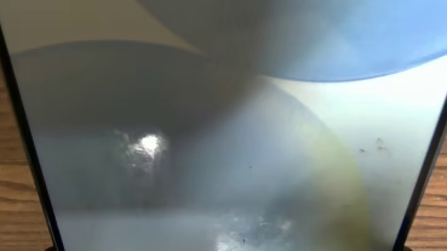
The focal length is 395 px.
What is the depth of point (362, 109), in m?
0.068
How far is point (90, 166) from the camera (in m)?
0.073
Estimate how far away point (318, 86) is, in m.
0.066
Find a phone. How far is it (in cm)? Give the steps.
Location: (237, 131)
Opposite edges: (22, 136), (442, 136)
Span in the image = 442 - 22 = 420 px
True span ≈ 7.5 cm
Distance from the camera = focal length · true span / span in the image = 395 · 7.5 / 420 = 7.1 cm
